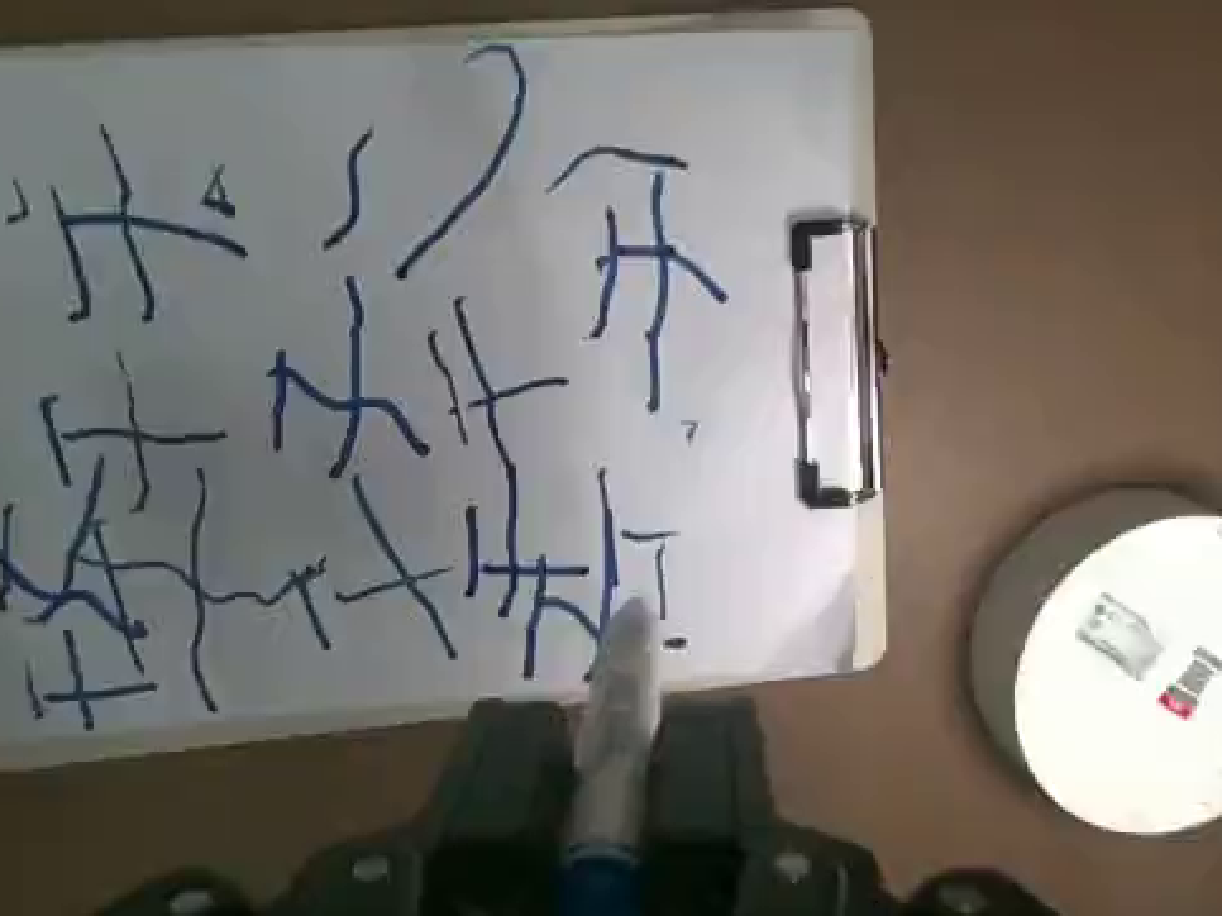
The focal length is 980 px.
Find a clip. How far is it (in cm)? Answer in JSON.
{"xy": [831, 365], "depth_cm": 32.2}
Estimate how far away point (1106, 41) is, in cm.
31.9
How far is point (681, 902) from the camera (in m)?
0.113
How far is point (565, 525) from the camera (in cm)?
32.5
